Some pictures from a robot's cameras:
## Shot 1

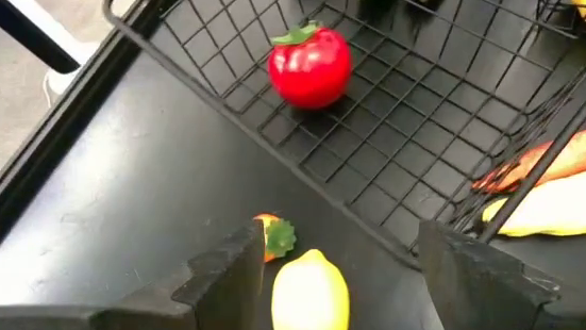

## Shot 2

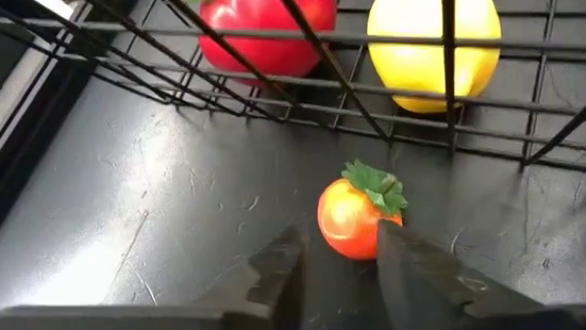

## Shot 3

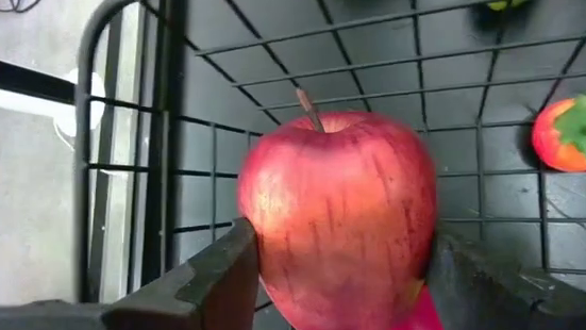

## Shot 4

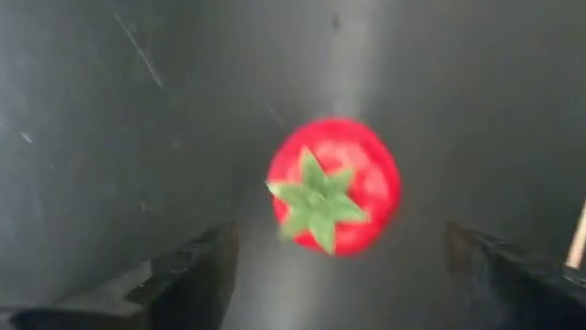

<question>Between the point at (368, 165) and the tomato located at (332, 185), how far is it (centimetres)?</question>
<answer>2cm.</answer>
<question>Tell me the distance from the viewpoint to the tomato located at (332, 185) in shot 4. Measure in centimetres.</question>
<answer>15cm.</answer>
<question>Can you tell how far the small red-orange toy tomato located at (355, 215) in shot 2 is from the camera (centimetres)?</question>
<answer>12cm.</answer>
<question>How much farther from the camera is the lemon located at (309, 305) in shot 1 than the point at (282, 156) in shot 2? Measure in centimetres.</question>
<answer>3cm.</answer>
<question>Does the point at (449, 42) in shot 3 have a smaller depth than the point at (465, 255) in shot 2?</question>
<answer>No.</answer>
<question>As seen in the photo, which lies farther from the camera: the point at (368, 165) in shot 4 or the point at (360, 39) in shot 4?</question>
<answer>The point at (360, 39) in shot 4.</answer>
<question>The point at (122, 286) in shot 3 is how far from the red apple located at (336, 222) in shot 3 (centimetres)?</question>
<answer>22cm.</answer>
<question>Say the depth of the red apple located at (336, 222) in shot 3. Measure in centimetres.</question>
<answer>9cm.</answer>
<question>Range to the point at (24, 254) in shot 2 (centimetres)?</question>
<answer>23cm.</answer>
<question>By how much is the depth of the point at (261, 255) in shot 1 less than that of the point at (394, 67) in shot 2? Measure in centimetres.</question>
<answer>3cm.</answer>
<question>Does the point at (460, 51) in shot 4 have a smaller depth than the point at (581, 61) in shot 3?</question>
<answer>No.</answer>
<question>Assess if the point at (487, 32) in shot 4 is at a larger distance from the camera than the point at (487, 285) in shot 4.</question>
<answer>Yes.</answer>
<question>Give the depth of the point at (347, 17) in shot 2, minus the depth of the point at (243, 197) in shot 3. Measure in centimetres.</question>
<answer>10cm.</answer>
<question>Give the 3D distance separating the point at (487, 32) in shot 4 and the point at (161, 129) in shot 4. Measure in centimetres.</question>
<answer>21cm.</answer>
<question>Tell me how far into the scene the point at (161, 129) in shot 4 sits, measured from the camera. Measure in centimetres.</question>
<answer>22cm.</answer>
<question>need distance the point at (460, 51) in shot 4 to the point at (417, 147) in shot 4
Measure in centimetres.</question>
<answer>6cm.</answer>
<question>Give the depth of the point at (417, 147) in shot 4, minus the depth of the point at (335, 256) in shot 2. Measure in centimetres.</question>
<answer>7cm.</answer>
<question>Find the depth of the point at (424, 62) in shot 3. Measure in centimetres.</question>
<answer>19cm.</answer>
